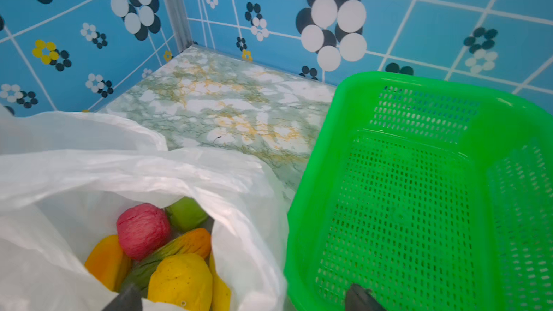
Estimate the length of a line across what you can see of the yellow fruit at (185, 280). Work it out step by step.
Real size: about 6.3 cm
Edges: (154, 272), (211, 287)
Apparent size = sqrt((211 - 154)^2 + (287 - 272)^2) = 59 px
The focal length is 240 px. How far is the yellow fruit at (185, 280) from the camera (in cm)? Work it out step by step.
Distance = focal length * real size / apparent size = 240 * 6.3 / 59 = 25.6 cm
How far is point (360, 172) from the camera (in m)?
0.391
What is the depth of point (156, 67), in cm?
74.9
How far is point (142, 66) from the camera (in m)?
0.710
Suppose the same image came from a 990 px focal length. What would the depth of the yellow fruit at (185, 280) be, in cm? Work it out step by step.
Distance = focal length * real size / apparent size = 990 * 6.3 / 59 = 105.7 cm
